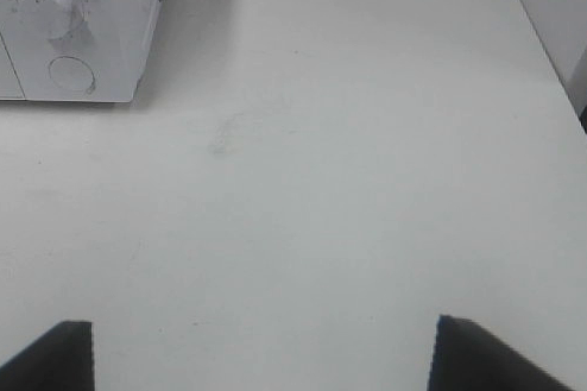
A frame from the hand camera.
> Robot: what's my move to the microwave at pixel 26,17 in my own frame, on all axes?
16.4 cm left; 4.7 cm up; 35.8 cm forward
